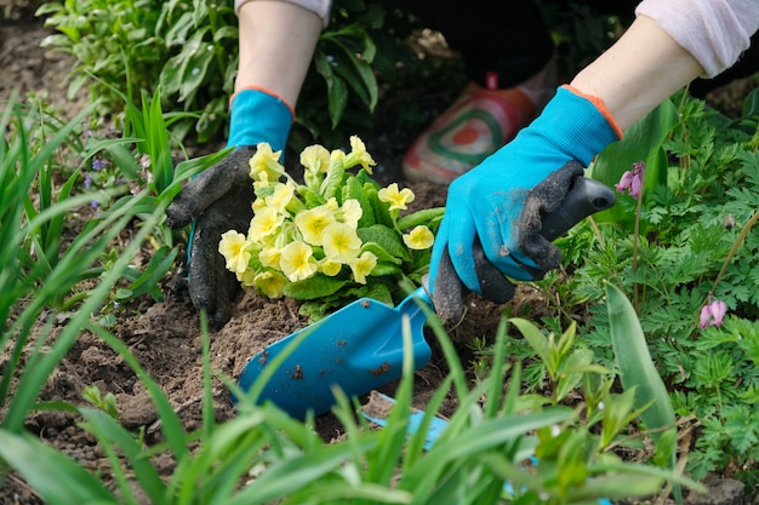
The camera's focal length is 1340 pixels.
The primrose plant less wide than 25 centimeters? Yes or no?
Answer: yes
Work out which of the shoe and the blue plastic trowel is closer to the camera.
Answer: the blue plastic trowel
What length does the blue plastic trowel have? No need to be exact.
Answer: 29 centimeters
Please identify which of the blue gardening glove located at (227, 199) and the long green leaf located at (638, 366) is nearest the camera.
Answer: the long green leaf
